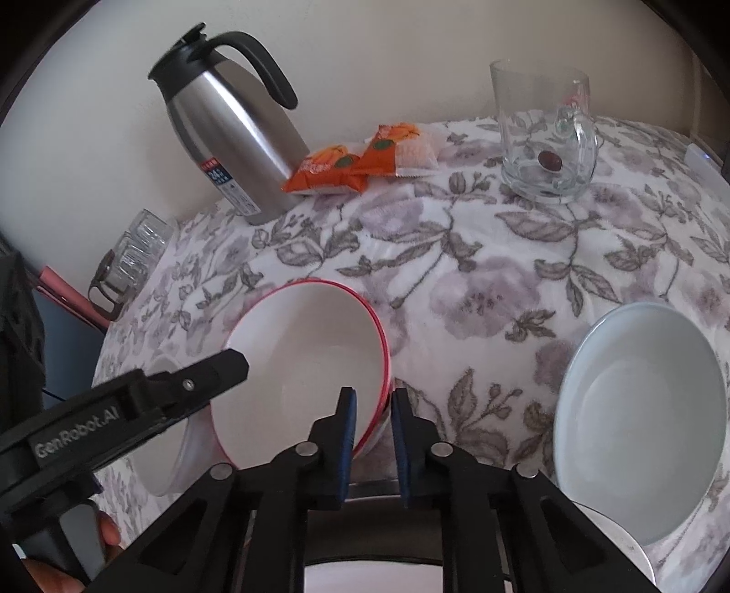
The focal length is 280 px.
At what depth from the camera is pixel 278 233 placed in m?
0.30

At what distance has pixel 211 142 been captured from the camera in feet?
0.74

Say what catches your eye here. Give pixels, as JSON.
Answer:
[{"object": "pale grey-blue bowl", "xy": [639, 419]}, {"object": "glass mug", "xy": [542, 136]}]

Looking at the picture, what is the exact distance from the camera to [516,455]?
0.13 meters

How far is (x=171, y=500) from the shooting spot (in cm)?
19.2

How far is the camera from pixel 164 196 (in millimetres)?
452

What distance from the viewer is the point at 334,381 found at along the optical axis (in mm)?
178

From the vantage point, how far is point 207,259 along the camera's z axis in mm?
354

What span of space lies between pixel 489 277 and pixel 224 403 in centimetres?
19.2

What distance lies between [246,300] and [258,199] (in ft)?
0.42

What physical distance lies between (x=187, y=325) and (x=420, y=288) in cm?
28.4

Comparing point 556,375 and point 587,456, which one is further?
point 556,375

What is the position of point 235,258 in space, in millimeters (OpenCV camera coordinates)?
(-170, -79, 319)

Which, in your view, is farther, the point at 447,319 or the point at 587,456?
the point at 447,319

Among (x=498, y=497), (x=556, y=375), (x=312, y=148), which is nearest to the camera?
(x=498, y=497)

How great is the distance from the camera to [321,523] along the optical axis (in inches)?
3.93

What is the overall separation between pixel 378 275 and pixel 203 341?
0.673 ft

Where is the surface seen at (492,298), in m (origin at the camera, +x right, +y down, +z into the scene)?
(0.082, -0.015, 0.174)
